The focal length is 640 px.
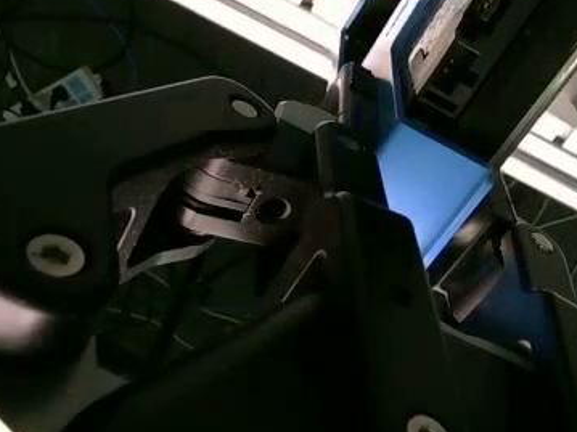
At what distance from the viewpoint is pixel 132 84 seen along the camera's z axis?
1362 mm

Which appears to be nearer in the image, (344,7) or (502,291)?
(502,291)

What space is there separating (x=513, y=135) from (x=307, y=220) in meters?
0.051

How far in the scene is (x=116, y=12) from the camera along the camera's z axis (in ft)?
4.218

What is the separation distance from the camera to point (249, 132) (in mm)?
109

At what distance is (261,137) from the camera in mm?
111

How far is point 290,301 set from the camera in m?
0.088

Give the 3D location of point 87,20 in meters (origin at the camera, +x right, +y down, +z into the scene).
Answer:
(-0.405, -0.397, 1.303)

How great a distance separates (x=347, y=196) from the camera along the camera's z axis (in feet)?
0.320

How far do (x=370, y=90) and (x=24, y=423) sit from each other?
0.340 ft

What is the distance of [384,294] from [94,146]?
44 millimetres

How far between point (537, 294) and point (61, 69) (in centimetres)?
140.2

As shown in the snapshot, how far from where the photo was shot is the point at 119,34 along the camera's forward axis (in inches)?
51.54

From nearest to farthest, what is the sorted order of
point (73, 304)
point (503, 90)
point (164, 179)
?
1. point (73, 304)
2. point (164, 179)
3. point (503, 90)

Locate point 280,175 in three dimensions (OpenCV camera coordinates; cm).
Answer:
(-0.1, -0.7, 11.0)

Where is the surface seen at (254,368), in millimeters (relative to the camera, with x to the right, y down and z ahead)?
(-4, 17, 75)

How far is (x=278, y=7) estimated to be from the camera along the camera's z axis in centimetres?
40.7

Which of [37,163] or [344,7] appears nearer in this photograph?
[37,163]

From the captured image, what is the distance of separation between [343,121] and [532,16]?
43 millimetres

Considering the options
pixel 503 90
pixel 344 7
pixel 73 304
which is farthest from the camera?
pixel 344 7

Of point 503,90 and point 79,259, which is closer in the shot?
point 79,259

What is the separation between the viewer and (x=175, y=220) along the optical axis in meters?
0.108

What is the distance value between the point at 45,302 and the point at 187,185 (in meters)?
0.042
